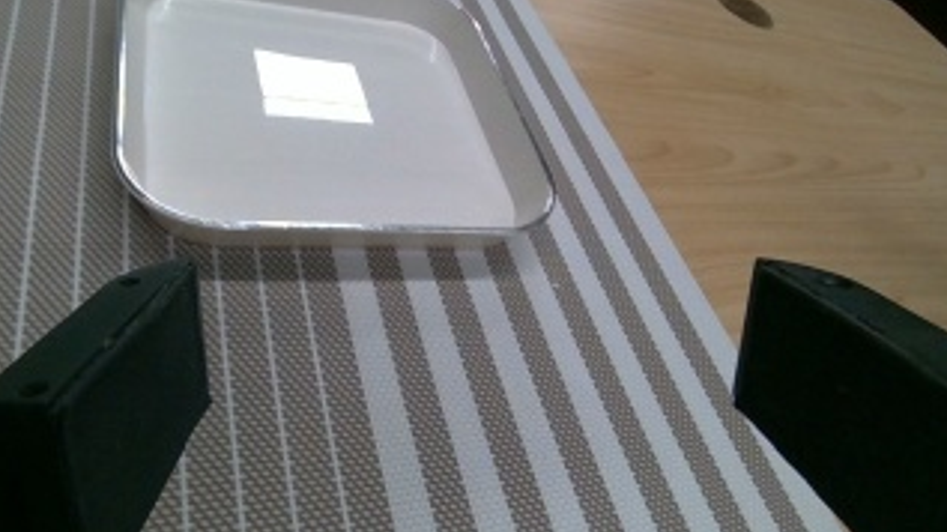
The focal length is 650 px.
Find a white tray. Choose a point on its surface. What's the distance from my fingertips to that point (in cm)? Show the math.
Where the fingertips would meet: at (470, 297), depth ≈ 11.4 cm
White tray: at (321, 127), depth ≈ 24.9 cm
Forward = object depth − fingertip depth = 24.9 − 11.4 = 13.5 cm
Right of the fingertips ≈ -4.6 cm
Down from the fingertips ≈ -5.6 cm
Straight-line distance = √(forward² + right² + down²) = √(13.5² + (-4.6)² + (-5.6)²) = 15.3 cm
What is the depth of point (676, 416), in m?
0.218
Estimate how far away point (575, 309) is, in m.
0.233
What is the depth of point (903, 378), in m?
0.068
